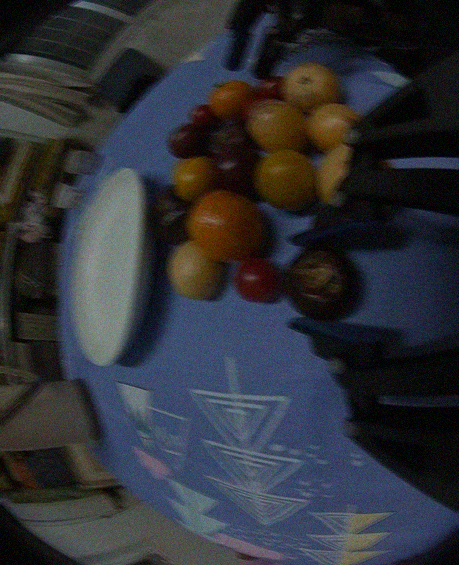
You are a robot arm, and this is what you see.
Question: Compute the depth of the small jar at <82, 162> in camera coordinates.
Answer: It's 386 mm away.

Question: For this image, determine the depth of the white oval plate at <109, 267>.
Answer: Close to 268 mm.

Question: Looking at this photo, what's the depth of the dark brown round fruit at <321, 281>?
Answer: Its depth is about 100 mm.

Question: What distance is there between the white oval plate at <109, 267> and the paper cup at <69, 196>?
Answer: The distance is about 370 mm.

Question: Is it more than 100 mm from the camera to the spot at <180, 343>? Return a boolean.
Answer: true

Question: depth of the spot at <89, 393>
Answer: That's 342 mm.

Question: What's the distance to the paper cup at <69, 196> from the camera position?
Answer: Maybe 412 mm.

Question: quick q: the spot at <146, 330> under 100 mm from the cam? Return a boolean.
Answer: false

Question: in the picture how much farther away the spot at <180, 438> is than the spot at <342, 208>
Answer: by 105 mm

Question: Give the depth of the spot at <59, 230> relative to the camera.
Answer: Around 1075 mm.

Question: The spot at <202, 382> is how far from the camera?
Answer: Roughly 166 mm from the viewpoint.

